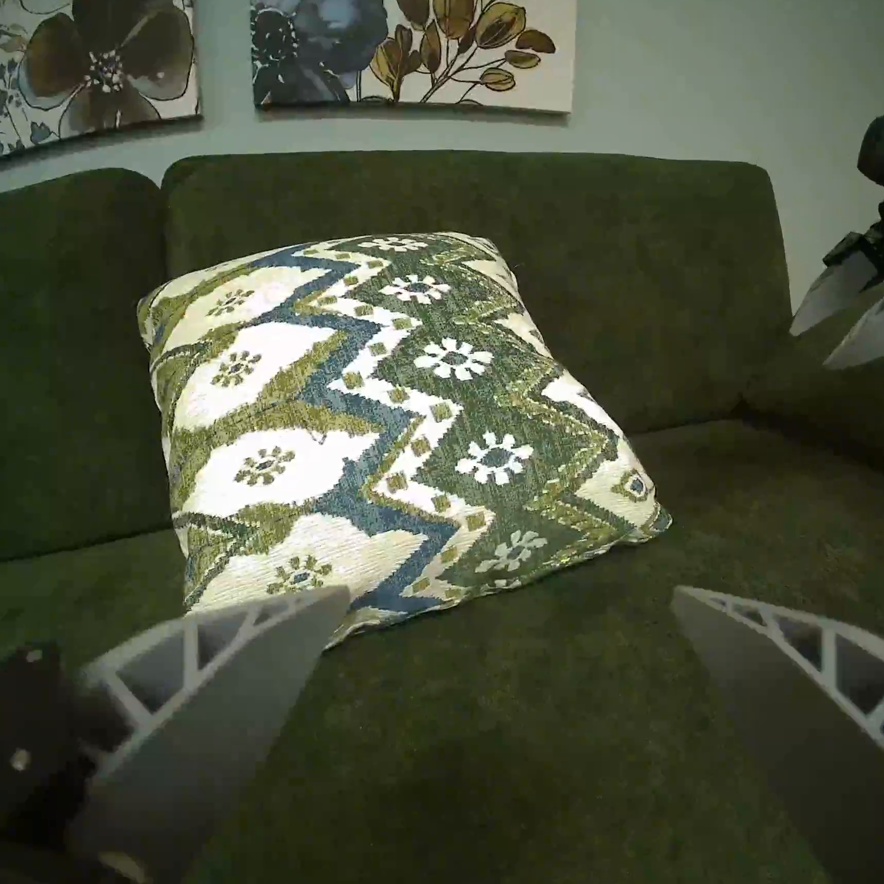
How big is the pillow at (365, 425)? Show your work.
Real span ≈ 32.7 cm
Opposite edges: (169, 487), (560, 365)
Span in the image = √((560 − 169)² + (487 − 365)²) = 410 px
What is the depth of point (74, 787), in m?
0.04
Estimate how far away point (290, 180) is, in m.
0.58
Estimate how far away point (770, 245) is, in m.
0.84
